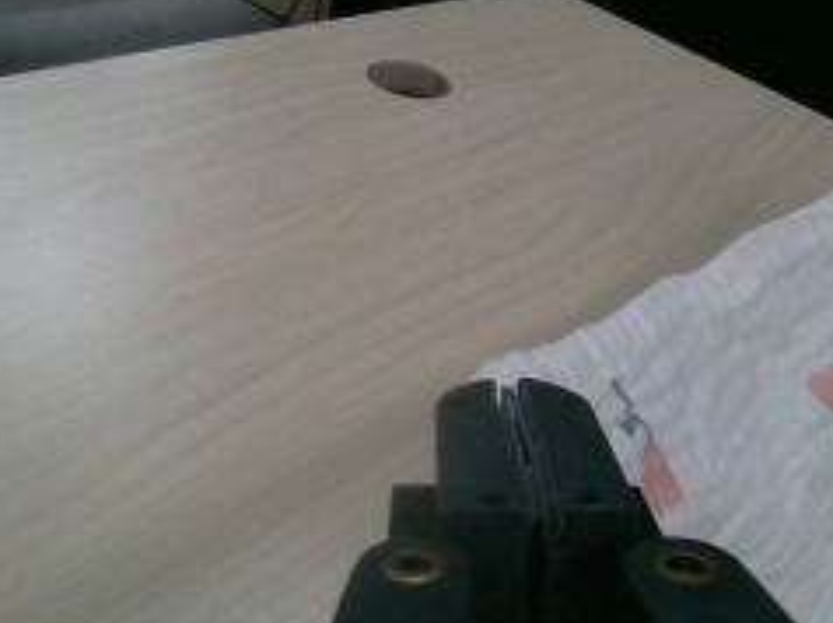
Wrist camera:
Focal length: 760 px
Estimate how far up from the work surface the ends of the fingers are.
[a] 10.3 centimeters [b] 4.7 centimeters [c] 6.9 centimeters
[a] 10.3 centimeters
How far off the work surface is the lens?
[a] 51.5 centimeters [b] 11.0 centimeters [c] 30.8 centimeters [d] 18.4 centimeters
[d] 18.4 centimeters
